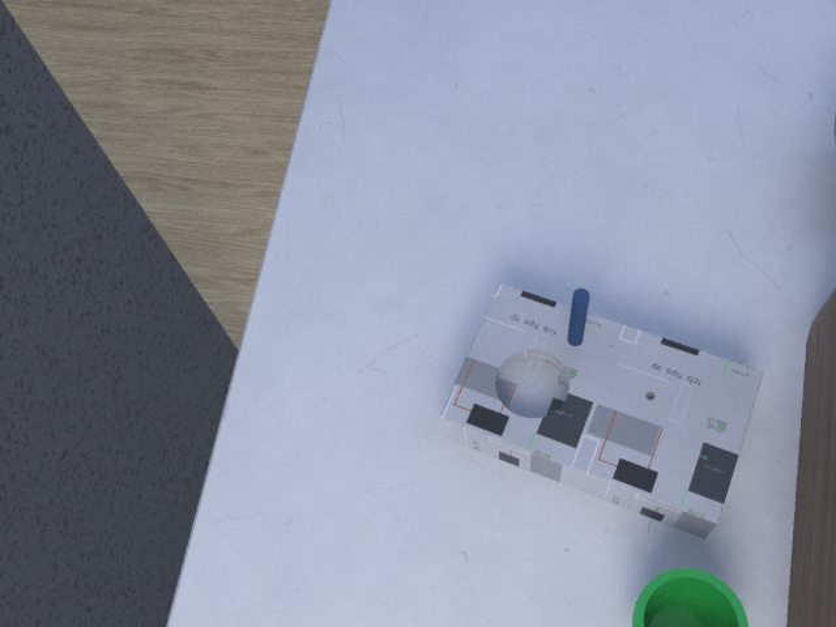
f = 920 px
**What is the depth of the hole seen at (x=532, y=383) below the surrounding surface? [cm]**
1.3 centimeters

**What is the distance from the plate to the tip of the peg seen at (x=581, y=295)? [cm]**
4.7 centimeters

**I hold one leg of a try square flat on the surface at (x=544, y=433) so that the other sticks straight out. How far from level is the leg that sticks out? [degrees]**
90°

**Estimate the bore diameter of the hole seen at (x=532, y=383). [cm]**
3.5 centimeters

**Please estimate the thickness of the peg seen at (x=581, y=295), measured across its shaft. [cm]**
0.7 centimeters

